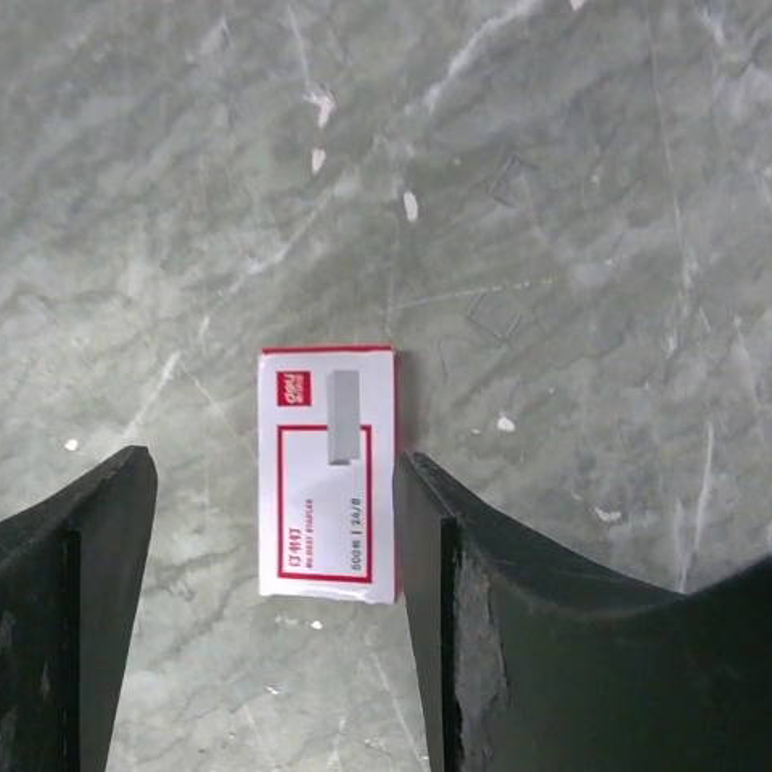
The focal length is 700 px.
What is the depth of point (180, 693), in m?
0.212
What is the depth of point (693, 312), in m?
0.182
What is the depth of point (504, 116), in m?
0.196
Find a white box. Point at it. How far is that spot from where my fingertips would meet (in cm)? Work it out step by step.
Where the fingertips would meet: at (273, 470), depth ≈ 14.9 cm
White box: at (328, 385), depth ≈ 19.4 cm
Ahead = object depth − fingertip depth = 19.4 − 14.9 = 4.5 cm
Right of the fingertips ≈ 1.4 cm
Down from the fingertips ≈ -1.8 cm
Straight-line distance = √(ahead² + right² + down²) = √(4.5² + 1.4² + (-1.8)²) = 5.0 cm
